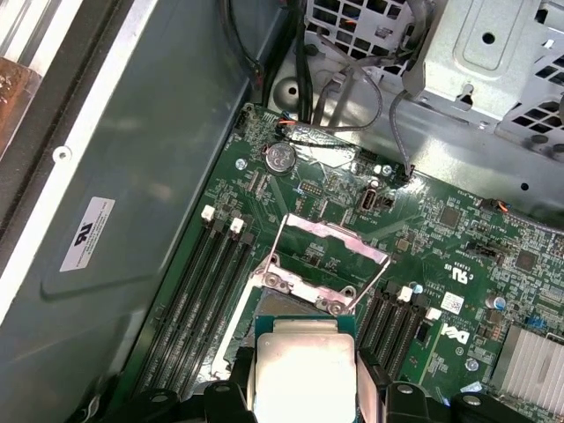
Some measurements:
the green circuit board at x=457, y=256 range from camera: 9 inches
the point at x=178, y=84 depth from viewpoint: 6 inches
nearest to cam (the point at x=74, y=339|the point at x=81, y=185): the point at x=81, y=185
the point at x=139, y=403/the point at x=183, y=196 farther from lens: the point at x=183, y=196
